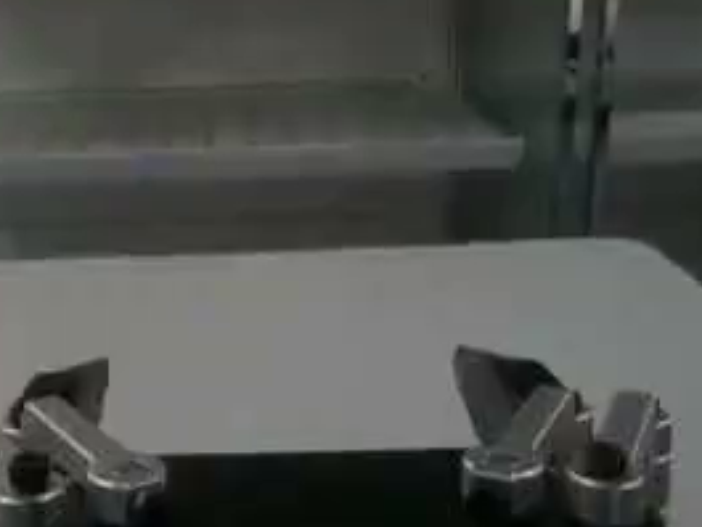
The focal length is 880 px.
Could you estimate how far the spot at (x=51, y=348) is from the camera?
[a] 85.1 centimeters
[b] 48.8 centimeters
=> b
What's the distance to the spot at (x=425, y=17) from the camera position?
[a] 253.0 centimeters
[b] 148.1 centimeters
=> b
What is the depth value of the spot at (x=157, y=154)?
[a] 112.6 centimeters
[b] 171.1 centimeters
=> a
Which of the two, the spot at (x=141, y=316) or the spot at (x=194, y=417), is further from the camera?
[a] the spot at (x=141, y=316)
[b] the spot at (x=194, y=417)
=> a
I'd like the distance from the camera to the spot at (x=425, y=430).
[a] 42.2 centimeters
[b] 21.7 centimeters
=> a
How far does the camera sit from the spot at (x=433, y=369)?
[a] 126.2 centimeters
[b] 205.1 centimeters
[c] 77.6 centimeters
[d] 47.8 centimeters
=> d
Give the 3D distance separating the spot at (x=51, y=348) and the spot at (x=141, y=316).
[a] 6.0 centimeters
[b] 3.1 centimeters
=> a
